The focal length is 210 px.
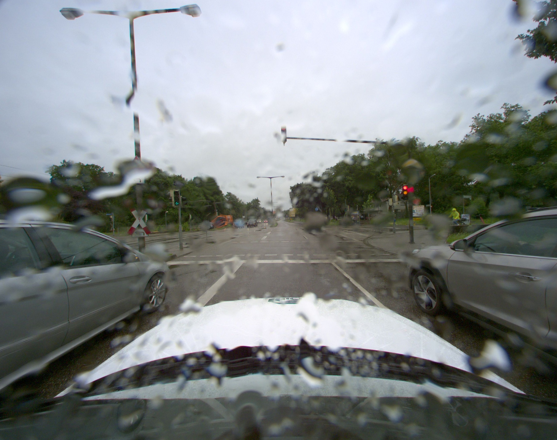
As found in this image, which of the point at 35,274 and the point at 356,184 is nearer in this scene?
the point at 35,274

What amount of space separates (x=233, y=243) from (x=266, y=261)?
21.2 feet

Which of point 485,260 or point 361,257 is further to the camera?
point 361,257

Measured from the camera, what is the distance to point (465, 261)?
102 inches

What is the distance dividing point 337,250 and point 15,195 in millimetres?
77690

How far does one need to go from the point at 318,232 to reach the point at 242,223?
96.7 feet

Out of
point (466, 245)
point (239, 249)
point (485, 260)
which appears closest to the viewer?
point (485, 260)

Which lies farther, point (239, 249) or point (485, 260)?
point (239, 249)

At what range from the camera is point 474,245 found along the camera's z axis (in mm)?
2650

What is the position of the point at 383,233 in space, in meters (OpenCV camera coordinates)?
(8.82, 1.26, 18.24)

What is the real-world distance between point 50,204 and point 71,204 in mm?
3651

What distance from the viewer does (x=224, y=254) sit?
30.3ft

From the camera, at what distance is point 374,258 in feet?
26.3

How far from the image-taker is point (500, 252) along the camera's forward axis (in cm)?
226

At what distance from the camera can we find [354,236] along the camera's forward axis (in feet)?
55.9

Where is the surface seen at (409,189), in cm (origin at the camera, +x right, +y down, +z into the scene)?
(2795, -633, 4597)

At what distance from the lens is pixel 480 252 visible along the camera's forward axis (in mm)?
2471

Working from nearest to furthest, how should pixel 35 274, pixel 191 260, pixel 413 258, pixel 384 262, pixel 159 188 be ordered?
1. pixel 35 274
2. pixel 413 258
3. pixel 384 262
4. pixel 191 260
5. pixel 159 188

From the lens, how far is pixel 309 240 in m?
14.2

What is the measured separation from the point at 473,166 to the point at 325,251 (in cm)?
4993

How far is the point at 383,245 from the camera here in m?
11.6

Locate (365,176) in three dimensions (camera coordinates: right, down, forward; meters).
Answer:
(16.78, -8.44, 42.05)

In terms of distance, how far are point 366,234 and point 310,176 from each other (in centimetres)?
3057
